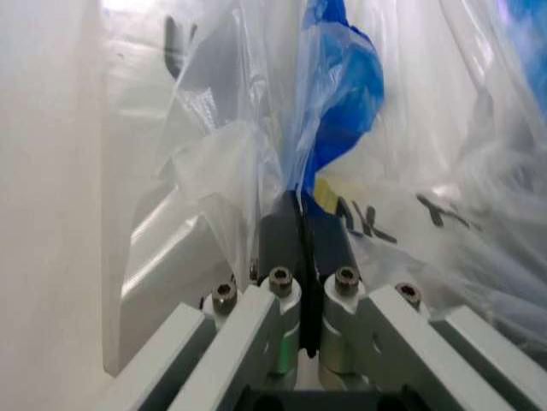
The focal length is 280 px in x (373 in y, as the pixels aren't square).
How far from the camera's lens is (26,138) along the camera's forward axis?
7.68 inches

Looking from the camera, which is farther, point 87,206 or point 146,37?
point 87,206

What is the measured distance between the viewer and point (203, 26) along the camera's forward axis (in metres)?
0.192

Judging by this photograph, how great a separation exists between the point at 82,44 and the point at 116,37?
0.080 ft

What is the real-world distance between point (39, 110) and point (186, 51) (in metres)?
0.106

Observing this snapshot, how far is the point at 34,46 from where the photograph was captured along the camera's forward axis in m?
0.178

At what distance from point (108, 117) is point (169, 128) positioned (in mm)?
44

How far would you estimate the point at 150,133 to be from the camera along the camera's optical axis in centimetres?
19.8

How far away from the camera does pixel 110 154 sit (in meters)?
0.203

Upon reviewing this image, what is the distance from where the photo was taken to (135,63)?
185 millimetres

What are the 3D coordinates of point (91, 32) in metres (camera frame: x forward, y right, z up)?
(0.186, -0.121, 0.089)

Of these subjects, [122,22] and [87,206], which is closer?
[122,22]

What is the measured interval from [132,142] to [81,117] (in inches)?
1.68

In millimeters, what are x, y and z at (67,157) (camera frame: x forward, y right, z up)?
(208, -154, 28)

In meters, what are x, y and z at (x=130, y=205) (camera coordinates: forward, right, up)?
(0.210, -0.107, 0.002)

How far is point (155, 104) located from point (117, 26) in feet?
0.141

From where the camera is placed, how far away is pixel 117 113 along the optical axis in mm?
192

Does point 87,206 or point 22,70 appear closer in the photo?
point 22,70

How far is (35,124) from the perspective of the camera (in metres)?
0.193

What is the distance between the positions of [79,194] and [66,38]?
0.087 meters

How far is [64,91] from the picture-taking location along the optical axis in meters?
0.192
